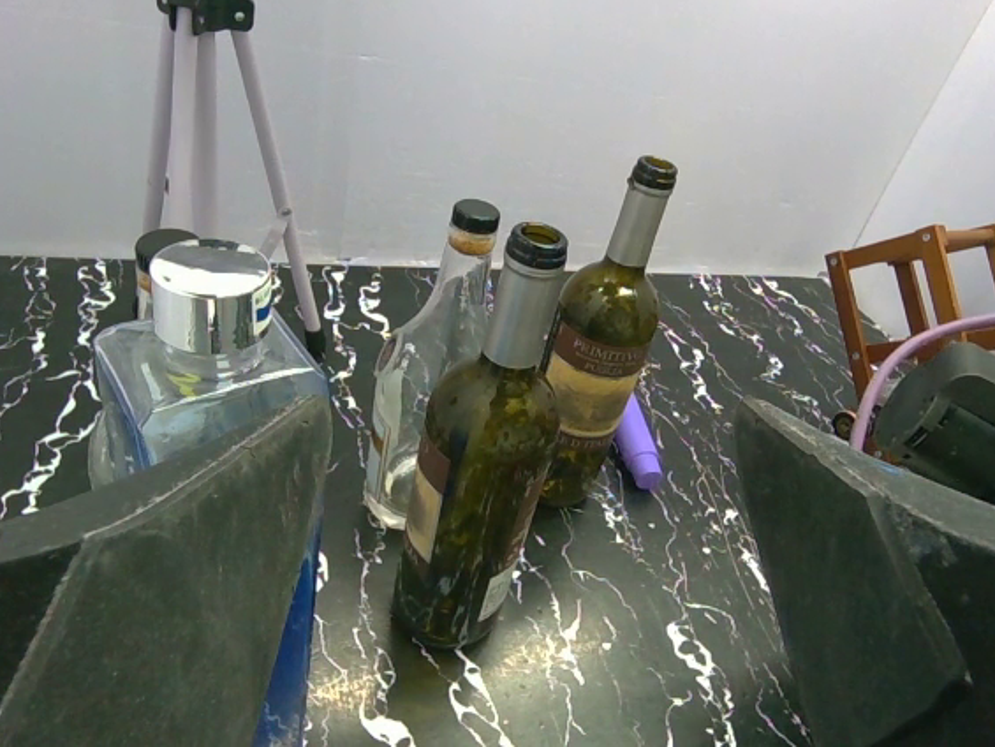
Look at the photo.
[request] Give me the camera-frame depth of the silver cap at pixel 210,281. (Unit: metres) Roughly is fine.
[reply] 0.20 metres, roughly.
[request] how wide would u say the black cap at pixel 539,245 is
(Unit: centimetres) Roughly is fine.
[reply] 3 centimetres
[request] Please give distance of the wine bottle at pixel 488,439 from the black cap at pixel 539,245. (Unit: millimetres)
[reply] My estimate is 106 millimetres.
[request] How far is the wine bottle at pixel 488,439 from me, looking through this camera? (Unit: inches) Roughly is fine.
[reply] Roughly 14 inches.
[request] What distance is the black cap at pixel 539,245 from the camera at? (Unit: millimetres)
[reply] 312 millimetres, roughly.
